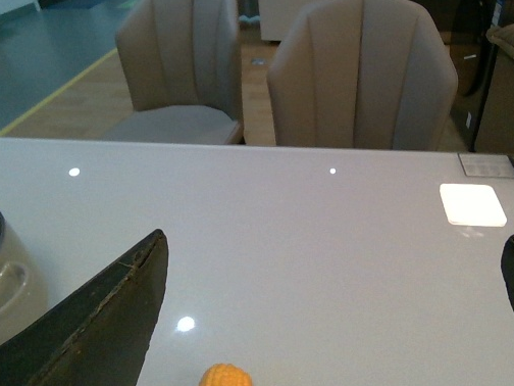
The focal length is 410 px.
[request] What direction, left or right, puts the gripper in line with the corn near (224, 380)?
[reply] I'd say left.
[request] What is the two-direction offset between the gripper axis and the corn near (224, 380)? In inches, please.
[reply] Go 3.0 in left and 11.2 in down.
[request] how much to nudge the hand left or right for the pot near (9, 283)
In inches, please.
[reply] About 11.4 in left, I think.
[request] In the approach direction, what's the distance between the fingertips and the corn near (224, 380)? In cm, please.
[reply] Roughly 13.5 cm.
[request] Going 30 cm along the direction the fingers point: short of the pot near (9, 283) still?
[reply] No
